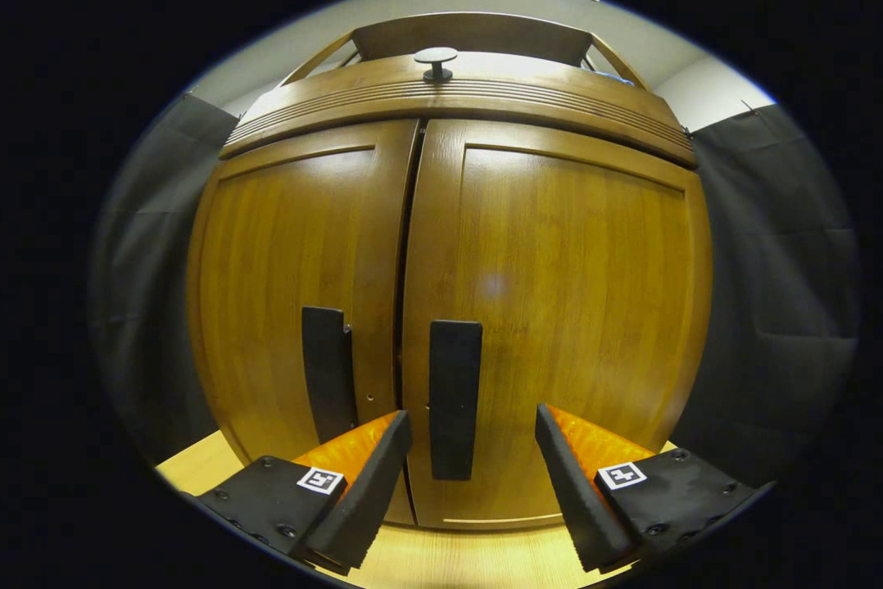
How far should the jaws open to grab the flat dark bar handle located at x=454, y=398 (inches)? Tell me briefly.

My estimate is 1.2 inches.

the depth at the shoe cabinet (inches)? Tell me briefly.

7.2 inches from the camera.

